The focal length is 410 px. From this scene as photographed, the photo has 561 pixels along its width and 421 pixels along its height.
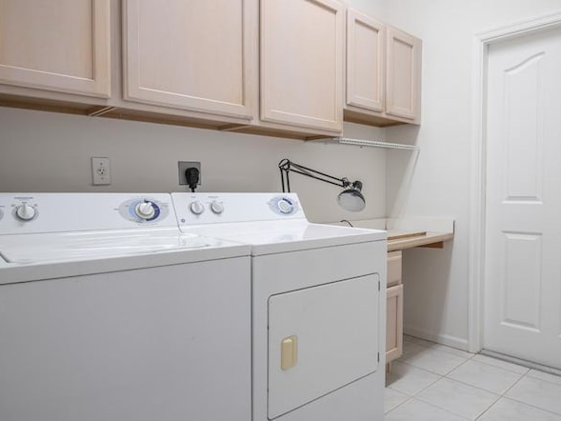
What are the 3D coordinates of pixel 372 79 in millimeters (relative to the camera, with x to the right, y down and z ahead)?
(545, -772, 2439)

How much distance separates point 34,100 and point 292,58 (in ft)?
3.65

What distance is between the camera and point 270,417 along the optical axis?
133cm

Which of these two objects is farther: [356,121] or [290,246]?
[356,121]

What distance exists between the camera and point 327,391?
1491 millimetres

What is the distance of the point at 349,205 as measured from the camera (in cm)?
195

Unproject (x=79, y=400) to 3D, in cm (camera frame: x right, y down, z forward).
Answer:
(-47, 45, 97)

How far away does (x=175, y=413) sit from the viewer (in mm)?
1126

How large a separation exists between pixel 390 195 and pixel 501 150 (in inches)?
31.4

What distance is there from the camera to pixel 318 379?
4.78 ft

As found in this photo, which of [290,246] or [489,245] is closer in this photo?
[290,246]

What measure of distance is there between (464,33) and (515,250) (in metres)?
1.41

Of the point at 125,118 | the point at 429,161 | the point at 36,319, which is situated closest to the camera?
the point at 36,319

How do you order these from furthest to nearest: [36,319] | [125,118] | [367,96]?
1. [367,96]
2. [125,118]
3. [36,319]

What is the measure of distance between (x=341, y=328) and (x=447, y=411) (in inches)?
35.2

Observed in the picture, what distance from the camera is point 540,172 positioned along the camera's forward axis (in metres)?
2.41

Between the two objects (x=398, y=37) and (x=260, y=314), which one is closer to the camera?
(x=260, y=314)

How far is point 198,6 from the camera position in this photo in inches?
63.6

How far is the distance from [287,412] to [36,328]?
0.84m

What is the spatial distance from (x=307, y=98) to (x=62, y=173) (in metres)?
1.15

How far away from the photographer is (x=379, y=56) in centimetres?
247

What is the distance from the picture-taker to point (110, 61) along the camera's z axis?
140cm

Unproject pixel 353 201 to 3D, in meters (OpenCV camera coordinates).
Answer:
(0.34, -0.04, 1.93)
